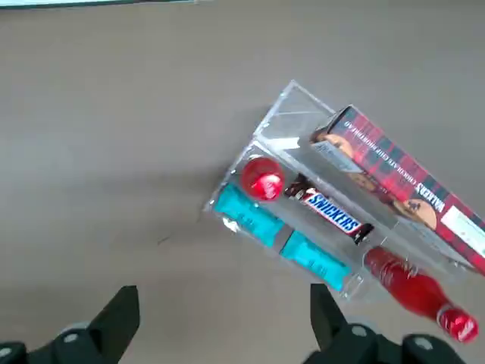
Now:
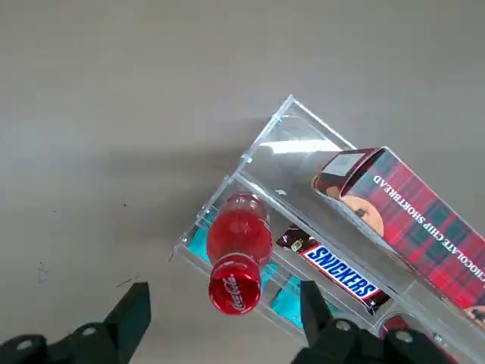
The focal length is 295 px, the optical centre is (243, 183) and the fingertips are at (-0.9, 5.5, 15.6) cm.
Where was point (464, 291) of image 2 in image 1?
[403, 190]
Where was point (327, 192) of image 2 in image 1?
[318, 138]
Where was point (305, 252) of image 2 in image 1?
[305, 199]
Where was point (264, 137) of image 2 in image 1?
[275, 110]
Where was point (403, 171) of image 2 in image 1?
[362, 118]
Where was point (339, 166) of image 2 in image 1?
[326, 123]
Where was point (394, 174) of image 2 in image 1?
[357, 120]
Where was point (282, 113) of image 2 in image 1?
[287, 93]
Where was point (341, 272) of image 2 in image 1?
[333, 212]
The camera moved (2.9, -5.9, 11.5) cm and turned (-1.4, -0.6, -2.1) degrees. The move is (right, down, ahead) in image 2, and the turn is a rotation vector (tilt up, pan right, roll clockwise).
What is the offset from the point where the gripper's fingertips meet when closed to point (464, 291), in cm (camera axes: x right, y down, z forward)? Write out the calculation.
Match in image 1: (403, 190)
Lens distortion: small
Without the rotation = (403, 190) rotated by (1.4, 0.6, 2.1) degrees = (407, 189)
Shift in y = 189 - 291 = -102 px
Pixels from centre = 189 - 183 = 6 px
Depth = (focal length × move down - pixels from centre × move ahead) / shift = (295 × (-5.9) - 6 × 11.5) / (-102) = (-1740.5 - 69) / (-102) = -1809.5 / (-102) = 17.7 cm
Right of the camera ≈ 13.5 cm
Down from the camera ≈ 6.6 cm
Offset = (right, down, depth) - fingertips = (13.5, 6.6, 17.7) - (-0.9, 5.5, 15.6) = (14.4, 1.1, 2.1) cm
Would the fingertips close on that exact spot? no
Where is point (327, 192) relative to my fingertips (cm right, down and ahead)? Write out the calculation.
Match in image 1: (318, 138)
Lens distortion: small
Without the rotation = (318, 138) rotated by (1.4, 0.6, 2.1) degrees = (323, 133)
Shift in y = 133 - 192 = -59 px
Pixels from centre = 133 - 183 = -50 px
Depth = (focal length × move down - pixels from centre × move ahead) / shift = (295 × (-5.9) - (-50) × 11.5) / (-59) = (-1740.5 - (-575)) / (-59) = -1165.5 / (-59) = 19.8 cm
Right of the camera = (x - centre x) × depth / focal length = (327 - 243) × 19.8 / 295 = 5.6 cm
Down from the camera = (y - centre y) × depth / focal length = (192 - 183) × 19.8 / 295 = 0.6 cm
Offset = (right, down, depth) - fingertips = (5.6, 0.6, 19.8) - (-0.9, 5.5, 15.6) = (6.5, -4.9, 4.2) cm
Would the fingertips close on that exact spot? no
